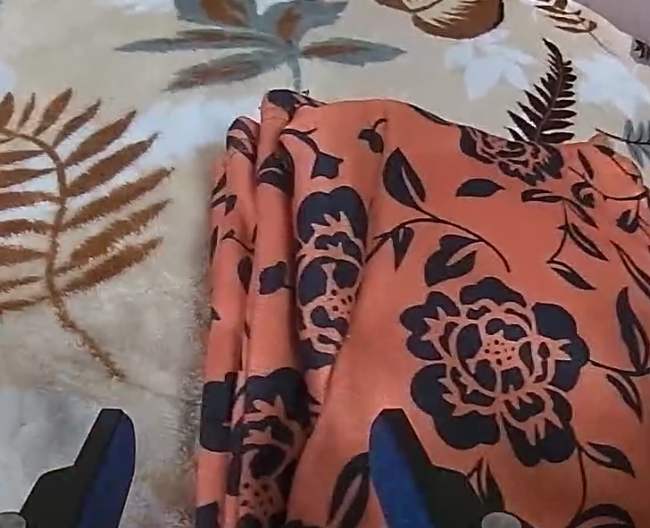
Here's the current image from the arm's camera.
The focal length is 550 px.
Input: Which one is closer to the lens, the orange floral garment at 438,381 or pixel 237,134, in this image?
Output: the orange floral garment at 438,381
Input: What's the as-the-crow-flies distance from pixel 237,134 to the orange floral garment at 438,381?
Output: Roughly 13.2 centimetres.
Input: For my depth test, please say which of pixel 372,376 and pixel 495,196 is the farther object.
Output: Pixel 495,196 is the farther one.
Input: For pixel 157,305 and pixel 604,107, which is farther from the camera?
Output: Pixel 604,107 is the more distant one.
Input: Judge whether pixel 221,435 lies more than 10 centimetres away from the camera.
Output: Yes.
Input: Let me know whether pixel 81,260 is farther from the camera than 34 centimetres.
Output: No.
